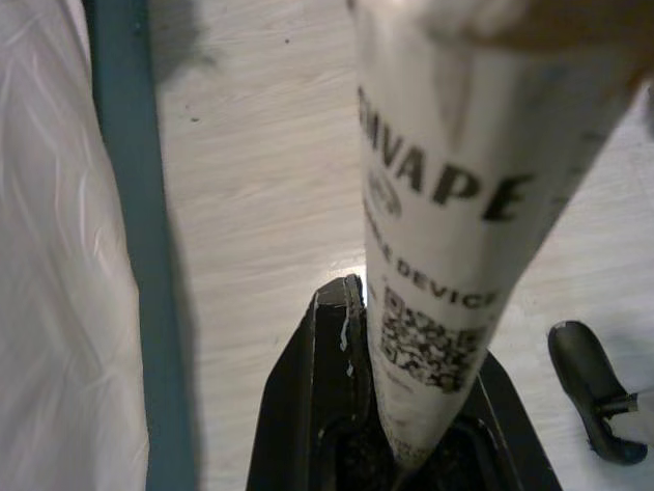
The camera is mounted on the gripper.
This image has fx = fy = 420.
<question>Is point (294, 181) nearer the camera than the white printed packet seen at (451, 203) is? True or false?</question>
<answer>False.</answer>
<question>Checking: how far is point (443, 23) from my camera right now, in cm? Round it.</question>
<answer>4 cm.</answer>
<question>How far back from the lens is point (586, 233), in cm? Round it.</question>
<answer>63 cm.</answer>
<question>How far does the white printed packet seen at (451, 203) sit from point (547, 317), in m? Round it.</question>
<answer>0.66 m.</answer>
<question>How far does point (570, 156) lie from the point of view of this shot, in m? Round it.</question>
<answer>0.04 m.</answer>
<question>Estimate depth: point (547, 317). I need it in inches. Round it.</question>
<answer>24 in.</answer>
